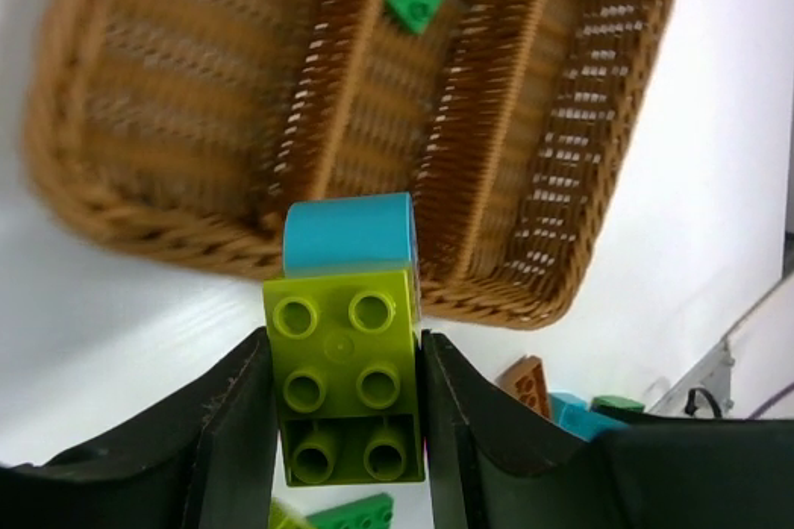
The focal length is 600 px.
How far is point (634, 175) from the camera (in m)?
0.463
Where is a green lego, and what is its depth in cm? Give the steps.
Location: (340, 328)
Endpoints: (336, 274), (350, 483)
Size in the image = sqrt((350 - 336)^2 + (483 - 274)^2) = 209 px
Real size: about 4.8 cm
Depth = focal length * real size / size in the image = 600 * 4.8 / 209 = 13.8 cm
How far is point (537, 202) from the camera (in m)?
0.369
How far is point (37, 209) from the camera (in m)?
0.228
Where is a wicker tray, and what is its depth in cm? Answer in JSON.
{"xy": [229, 76], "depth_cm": 25.4}
